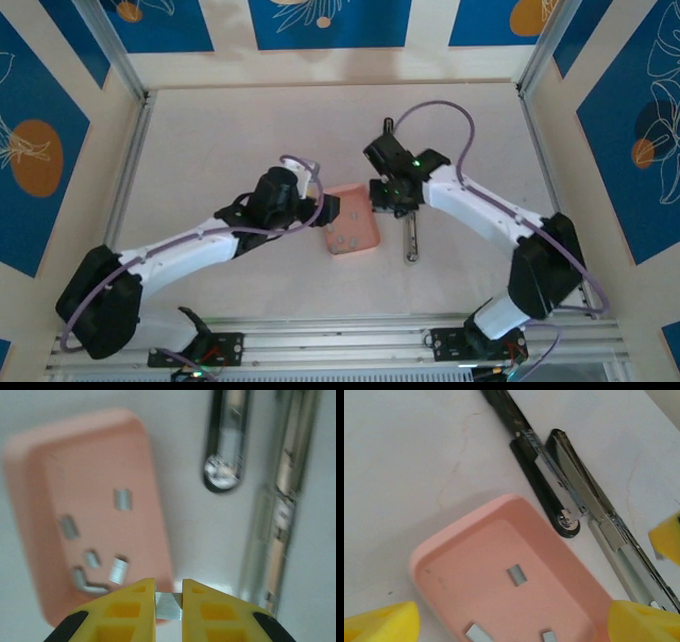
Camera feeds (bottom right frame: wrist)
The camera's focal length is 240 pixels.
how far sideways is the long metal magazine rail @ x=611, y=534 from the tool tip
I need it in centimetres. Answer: 12.3 to the right
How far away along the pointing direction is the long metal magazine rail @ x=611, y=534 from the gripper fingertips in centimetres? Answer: 18.8
